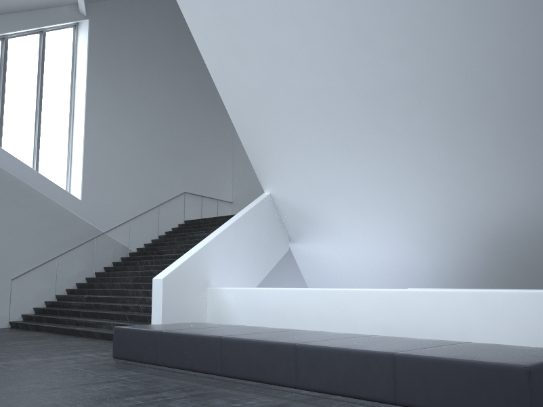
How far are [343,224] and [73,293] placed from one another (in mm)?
8117

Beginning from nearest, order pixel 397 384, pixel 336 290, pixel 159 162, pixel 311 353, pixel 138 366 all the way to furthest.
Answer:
pixel 397 384 → pixel 311 353 → pixel 138 366 → pixel 336 290 → pixel 159 162

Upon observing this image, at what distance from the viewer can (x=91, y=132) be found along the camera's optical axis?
62.3ft

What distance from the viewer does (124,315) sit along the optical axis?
43.6 ft

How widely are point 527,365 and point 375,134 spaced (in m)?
8.00

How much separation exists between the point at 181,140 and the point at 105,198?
4.77 meters

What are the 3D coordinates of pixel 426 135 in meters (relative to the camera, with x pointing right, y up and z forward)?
(2.86, 1.26, 11.12)

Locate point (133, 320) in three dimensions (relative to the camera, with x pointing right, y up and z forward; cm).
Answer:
(-301, -256, 1308)

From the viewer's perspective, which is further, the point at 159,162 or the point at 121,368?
the point at 159,162

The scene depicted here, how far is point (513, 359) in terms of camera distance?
15.7ft

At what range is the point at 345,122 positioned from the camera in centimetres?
1230

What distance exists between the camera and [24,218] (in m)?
16.5

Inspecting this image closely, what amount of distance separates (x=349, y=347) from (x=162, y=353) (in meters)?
2.88

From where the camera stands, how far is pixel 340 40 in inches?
419

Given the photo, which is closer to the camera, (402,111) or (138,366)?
(138,366)

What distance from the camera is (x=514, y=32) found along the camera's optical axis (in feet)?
27.6

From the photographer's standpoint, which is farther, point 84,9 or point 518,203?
point 84,9

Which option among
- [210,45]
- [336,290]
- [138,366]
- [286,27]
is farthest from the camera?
[210,45]

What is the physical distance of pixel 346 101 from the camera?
11778 millimetres

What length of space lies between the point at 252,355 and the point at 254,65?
309 inches

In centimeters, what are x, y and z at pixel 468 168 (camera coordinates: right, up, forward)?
(362, 65, 1108)

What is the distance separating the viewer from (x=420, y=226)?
1346cm

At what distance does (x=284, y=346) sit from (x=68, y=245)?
43.6ft
